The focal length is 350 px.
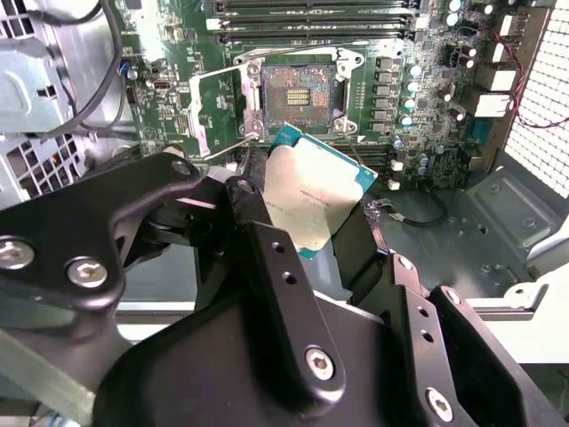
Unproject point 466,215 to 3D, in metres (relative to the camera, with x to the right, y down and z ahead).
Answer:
(0.149, 0.003, 0.284)

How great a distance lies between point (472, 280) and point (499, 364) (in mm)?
169

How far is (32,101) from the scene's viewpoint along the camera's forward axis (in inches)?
8.46

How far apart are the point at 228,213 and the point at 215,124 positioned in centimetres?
22.3

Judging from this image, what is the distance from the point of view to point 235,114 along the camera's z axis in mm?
302

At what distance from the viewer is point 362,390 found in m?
0.07

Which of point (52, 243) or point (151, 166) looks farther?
point (151, 166)

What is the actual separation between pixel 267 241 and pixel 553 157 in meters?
0.23

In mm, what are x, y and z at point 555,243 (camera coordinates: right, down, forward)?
(162, 19, 207)

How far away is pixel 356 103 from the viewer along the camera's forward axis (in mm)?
296

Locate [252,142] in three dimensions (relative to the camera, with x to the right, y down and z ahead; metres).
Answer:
(-0.027, -0.062, 0.316)

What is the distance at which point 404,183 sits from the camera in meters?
0.34

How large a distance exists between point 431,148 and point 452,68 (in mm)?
68

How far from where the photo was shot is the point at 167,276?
0.25 metres

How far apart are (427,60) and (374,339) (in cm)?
26.0

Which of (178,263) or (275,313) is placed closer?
(275,313)

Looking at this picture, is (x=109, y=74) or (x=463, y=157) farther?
(x=463, y=157)

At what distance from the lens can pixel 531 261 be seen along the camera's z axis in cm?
21.3

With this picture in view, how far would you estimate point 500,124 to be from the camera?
0.28 meters

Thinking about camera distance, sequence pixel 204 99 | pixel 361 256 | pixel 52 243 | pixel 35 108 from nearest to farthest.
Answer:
1. pixel 52 243
2. pixel 361 256
3. pixel 35 108
4. pixel 204 99

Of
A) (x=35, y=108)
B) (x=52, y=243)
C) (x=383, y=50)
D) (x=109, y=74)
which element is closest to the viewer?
(x=52, y=243)

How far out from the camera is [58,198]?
72 millimetres

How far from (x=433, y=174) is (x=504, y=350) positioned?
0.857ft
